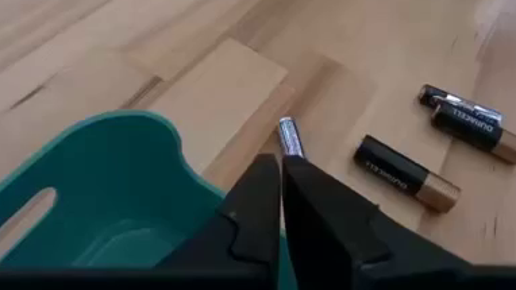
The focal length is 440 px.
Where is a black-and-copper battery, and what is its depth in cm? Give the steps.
Position in the image: (378, 158)
Opposite edges: (359, 147), (455, 203)
Size in pixels = √((455 - 359)² + (203 - 147)²) = 111 px
Real size ≈ 4.9 cm
Depth = focal length · real size / size in pixels = 440 · 4.9 / 111 = 19.4 cm
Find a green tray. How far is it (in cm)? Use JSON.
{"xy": [135, 201], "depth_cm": 16.4}
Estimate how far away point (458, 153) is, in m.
0.228
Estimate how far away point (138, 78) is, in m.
0.228
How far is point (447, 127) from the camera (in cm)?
23.1
